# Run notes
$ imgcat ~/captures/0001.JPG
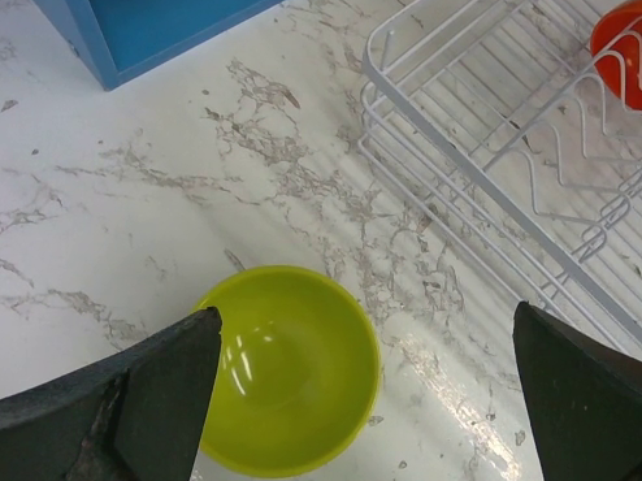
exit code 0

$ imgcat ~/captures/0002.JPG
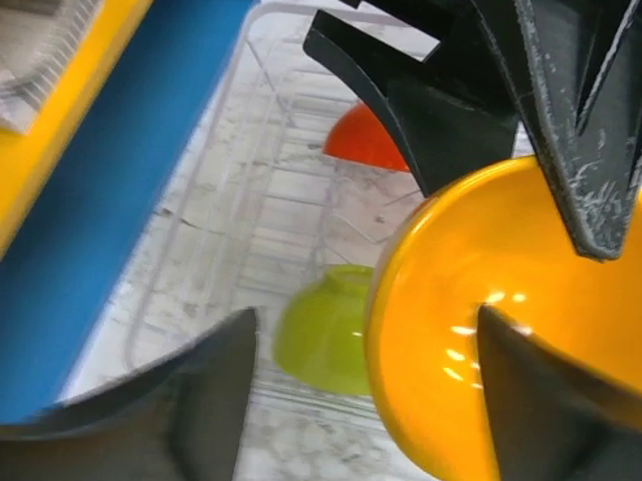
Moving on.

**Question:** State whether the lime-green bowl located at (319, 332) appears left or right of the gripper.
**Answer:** Measured against the claw, the lime-green bowl located at (319, 332) lies left.

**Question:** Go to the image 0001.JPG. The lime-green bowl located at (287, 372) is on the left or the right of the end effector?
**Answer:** The lime-green bowl located at (287, 372) lies to the gripper's left.

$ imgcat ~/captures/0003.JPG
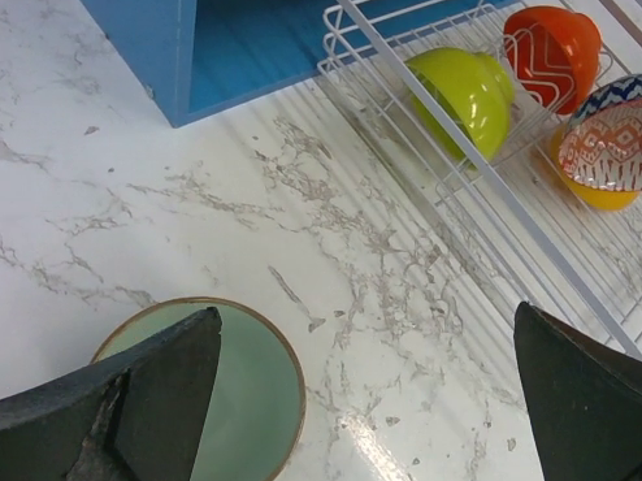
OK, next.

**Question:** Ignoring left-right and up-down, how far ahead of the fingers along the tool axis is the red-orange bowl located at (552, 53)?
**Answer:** In the pointing direction, the distance still to close between the jaws and the red-orange bowl located at (552, 53) is 371 mm.

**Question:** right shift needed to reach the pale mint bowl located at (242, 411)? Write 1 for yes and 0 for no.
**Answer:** 0

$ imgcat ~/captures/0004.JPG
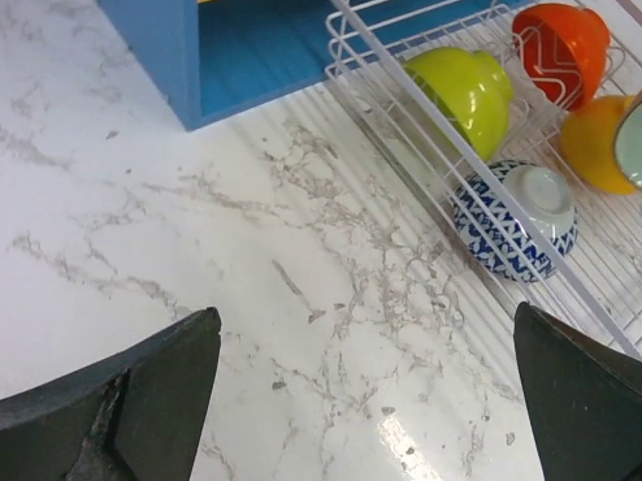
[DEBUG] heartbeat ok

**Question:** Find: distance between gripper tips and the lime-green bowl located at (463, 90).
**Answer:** Right now, the lime-green bowl located at (463, 90) is 296 mm from the gripper tips.

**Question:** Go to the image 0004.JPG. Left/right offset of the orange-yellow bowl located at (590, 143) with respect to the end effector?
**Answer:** The left/right displacement of the orange-yellow bowl located at (590, 143) relative to the tool tip is 220 mm right.

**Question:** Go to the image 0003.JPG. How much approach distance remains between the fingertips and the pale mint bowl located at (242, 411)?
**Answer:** The along-axis distance from the fingertips to the pale mint bowl located at (242, 411) works out to 48 mm.

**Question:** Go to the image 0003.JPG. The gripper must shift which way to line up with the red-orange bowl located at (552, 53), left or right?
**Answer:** The side of the gripper that the red-orange bowl located at (552, 53) is on is the right.

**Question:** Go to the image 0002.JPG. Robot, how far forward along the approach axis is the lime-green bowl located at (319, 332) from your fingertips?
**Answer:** The gripper's remaining advance to be level with the lime-green bowl located at (319, 332) is 83 mm.

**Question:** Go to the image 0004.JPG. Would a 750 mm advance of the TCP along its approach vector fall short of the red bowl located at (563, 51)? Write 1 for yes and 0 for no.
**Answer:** 0

